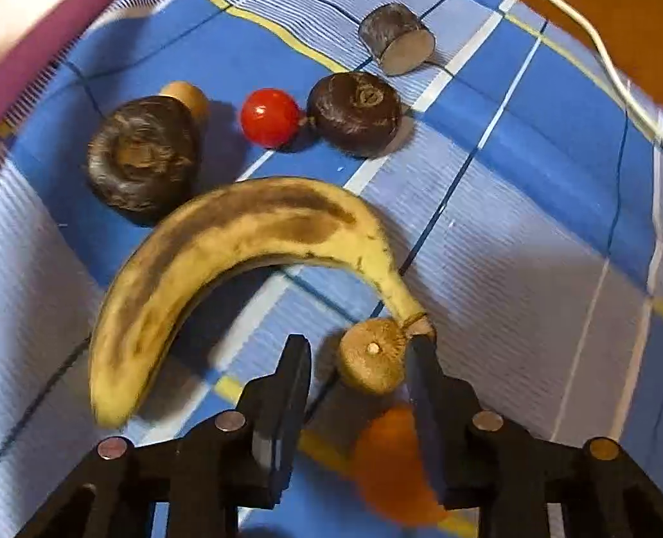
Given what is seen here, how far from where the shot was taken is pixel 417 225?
0.551 feet

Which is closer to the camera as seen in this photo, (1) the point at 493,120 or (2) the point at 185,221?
(2) the point at 185,221

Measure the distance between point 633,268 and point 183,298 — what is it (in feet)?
0.751

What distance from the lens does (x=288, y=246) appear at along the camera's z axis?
0.439 feet

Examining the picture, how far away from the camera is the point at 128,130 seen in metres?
0.129

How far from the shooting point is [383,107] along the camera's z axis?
16.3 cm

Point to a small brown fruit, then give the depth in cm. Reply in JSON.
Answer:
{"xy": [372, 358], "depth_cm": 12.7}

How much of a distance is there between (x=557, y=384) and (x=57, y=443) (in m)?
0.198

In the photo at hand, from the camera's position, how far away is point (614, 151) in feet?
0.701

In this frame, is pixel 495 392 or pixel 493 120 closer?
pixel 495 392

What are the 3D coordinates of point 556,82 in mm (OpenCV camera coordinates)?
(160, -131, 225)

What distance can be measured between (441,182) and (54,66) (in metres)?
0.226

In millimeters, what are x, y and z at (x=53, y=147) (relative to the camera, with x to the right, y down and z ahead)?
(-116, -47, 128)

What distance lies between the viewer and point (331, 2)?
215 millimetres

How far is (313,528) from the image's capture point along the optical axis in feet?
0.382

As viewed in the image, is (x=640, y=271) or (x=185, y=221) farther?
(x=640, y=271)

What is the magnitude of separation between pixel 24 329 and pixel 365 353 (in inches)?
4.60

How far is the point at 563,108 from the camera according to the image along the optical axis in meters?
0.216

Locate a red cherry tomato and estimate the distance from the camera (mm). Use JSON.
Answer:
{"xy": [270, 116], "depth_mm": 154}

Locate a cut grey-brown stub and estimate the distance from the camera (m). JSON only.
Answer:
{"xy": [398, 39], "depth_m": 0.175}

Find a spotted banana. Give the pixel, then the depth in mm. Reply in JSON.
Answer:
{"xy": [238, 228], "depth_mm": 128}
